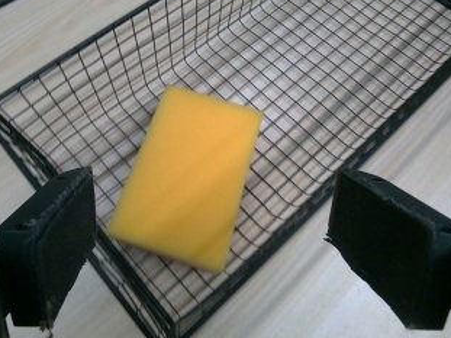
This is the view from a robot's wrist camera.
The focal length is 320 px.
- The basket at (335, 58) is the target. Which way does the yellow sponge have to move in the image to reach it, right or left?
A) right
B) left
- A
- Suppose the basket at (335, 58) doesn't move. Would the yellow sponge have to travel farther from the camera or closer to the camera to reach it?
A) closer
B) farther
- B
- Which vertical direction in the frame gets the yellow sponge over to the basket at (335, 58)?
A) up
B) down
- A
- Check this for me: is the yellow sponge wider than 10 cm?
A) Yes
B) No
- B
